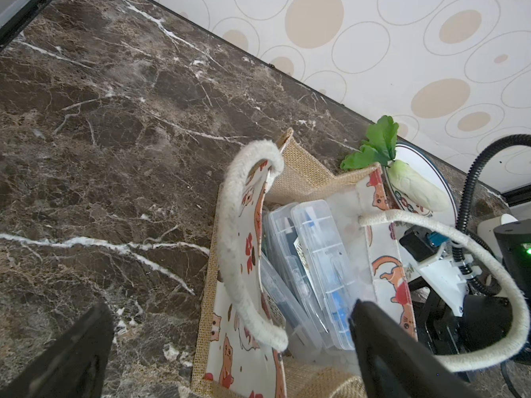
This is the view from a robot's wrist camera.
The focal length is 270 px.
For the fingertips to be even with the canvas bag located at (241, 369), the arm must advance 6.4 centimeters.
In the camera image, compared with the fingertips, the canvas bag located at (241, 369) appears lower.
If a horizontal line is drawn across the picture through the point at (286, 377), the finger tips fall above it.
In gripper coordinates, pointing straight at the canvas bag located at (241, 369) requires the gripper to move down.
